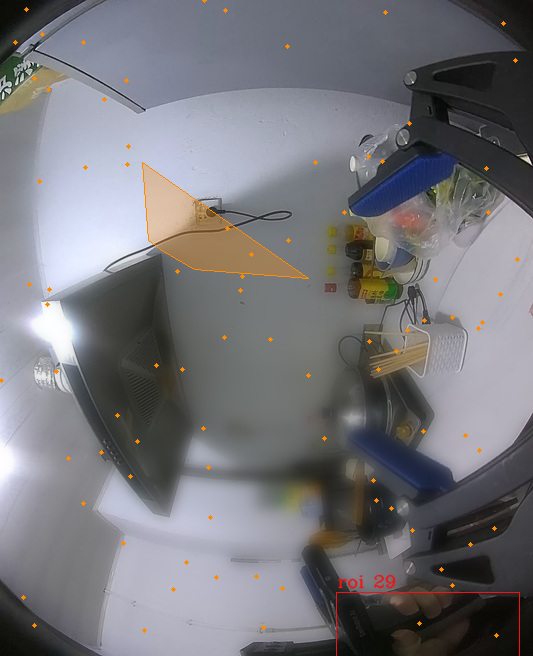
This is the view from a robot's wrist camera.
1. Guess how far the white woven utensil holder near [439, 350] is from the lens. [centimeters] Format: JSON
{"value_cm": 43.8}
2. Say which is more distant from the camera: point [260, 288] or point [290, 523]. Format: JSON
{"value": "point [290, 523]"}
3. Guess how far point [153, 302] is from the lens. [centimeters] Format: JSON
{"value_cm": 85.1}
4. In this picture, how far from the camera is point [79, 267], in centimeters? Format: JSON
{"value_cm": 83.1}
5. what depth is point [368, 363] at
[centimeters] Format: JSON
{"value_cm": 87.3}
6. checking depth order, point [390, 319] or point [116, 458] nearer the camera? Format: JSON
{"value": "point [116, 458]"}
